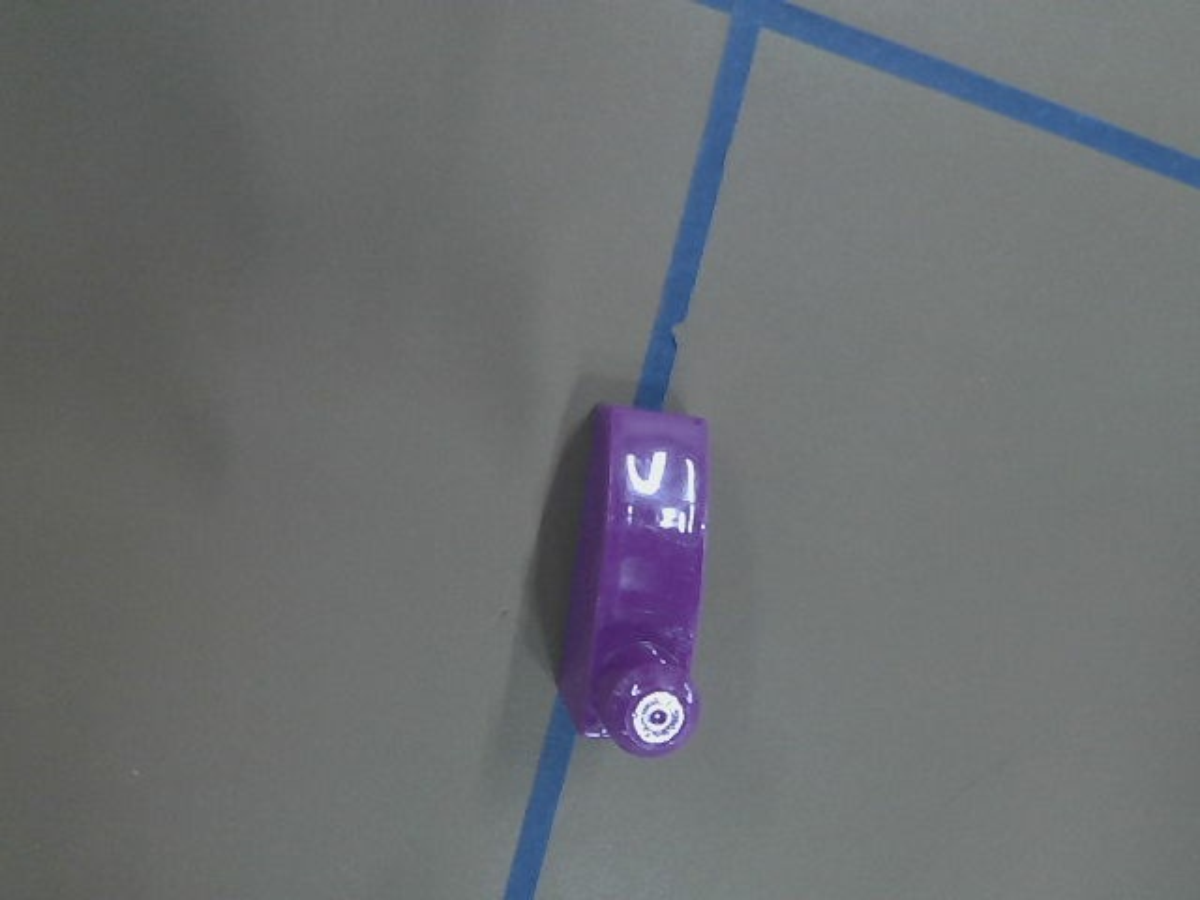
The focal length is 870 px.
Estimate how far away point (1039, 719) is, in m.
0.322
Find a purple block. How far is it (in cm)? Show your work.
Pixel: (630, 694)
Edges: (626, 750), (641, 409)
Apparent size = sqrt((641 - 626)^2 + (750 - 409)^2) = 341 px
Physical size ≈ 9.5 cm
Distance = focal length * physical size / apparent size = 870 * 9.5 / 341 = 24.2 cm
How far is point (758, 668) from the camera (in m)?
0.296
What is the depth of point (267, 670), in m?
0.262
